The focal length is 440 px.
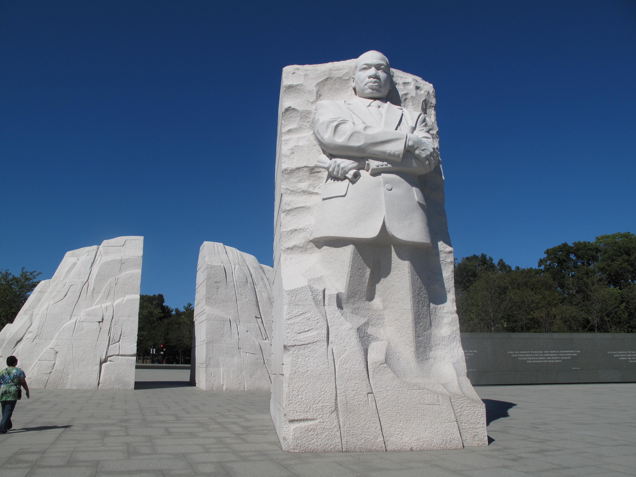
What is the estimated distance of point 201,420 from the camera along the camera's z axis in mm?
4816

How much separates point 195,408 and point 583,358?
10.3 meters

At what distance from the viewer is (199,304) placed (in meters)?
11.1

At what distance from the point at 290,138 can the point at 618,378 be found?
38.5ft

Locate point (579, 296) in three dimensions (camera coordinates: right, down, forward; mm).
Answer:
(15198, 3349, 25328)

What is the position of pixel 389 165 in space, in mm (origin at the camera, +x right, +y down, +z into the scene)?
(669, -683, 4070)

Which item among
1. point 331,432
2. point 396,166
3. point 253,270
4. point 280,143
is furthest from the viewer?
point 253,270

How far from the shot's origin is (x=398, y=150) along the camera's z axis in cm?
403

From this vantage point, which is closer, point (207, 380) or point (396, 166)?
point (396, 166)

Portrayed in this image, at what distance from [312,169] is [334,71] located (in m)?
1.22

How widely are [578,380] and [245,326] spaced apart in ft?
28.4

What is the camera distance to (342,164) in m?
4.06

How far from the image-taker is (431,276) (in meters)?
4.32

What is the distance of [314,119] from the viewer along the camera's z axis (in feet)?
14.3

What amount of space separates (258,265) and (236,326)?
7.89 ft

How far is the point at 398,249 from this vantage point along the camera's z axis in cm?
402

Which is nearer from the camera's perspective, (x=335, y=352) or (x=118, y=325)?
(x=335, y=352)

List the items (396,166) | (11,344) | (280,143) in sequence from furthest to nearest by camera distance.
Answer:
(11,344), (280,143), (396,166)

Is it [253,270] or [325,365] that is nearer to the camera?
[325,365]

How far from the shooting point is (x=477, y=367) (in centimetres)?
1087

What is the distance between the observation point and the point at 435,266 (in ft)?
14.3

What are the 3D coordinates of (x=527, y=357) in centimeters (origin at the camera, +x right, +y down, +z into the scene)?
(531, 302, 1108)

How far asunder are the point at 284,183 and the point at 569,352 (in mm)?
10449
